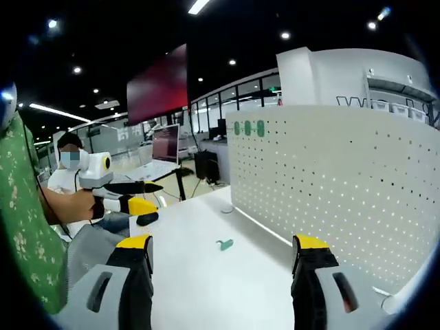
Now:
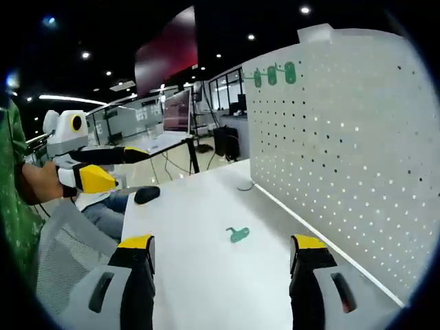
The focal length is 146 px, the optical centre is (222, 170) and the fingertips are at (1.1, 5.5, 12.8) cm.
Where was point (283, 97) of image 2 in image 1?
[255, 145]
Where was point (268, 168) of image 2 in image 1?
[244, 195]
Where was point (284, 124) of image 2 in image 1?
[255, 164]
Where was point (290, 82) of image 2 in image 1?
[260, 135]
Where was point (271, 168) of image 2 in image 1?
[247, 195]
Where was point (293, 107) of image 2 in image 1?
[262, 153]
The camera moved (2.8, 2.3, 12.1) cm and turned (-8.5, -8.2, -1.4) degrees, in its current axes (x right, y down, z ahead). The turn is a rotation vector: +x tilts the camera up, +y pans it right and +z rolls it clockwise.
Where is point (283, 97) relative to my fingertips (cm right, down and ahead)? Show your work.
Same point in image 1: (255, 145)
Lens distortion: too large to triangulate
Estimated depth ≈ 24.4 cm
Right of the camera ≈ 12.2 cm
Down from the camera ≈ -14.5 cm
From the fingertips = (right, down, depth) - fingertips = (12.2, -14.5, 24.4) - (1.1, 5.5, 12.8) = (11.1, -20.0, 11.6) cm
Would closing now pinch that exact spot? no
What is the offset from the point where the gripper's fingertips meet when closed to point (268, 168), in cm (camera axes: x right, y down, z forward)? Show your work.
Same point in image 1: (244, 195)
Lens distortion: small
Corrected for the turn = (244, 195) rotated by (8.5, 8.2, 1.4) degrees = (265, 174)
Disparity in y = 174 - 168 = 6 px, too small to triangulate
Estimated depth ≈ 36.7 cm
Right of the camera ≈ 12.1 cm
Down from the camera ≈ -0.4 cm
From the fingertips = (right, down, depth) - fingertips = (12.1, -0.4, 36.7) - (1.1, 5.5, 12.8) = (11.0, -5.9, 23.9) cm
Would closing now pinch that exact spot? no
